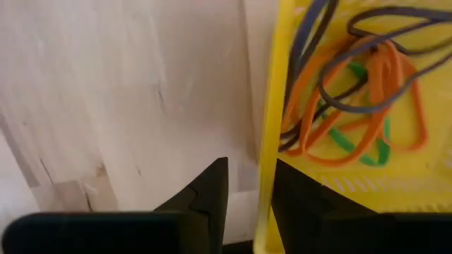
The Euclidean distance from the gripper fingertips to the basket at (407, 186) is 12.7 cm.
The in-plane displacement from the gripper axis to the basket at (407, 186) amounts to 11.5 cm to the right and 3.7 cm down.
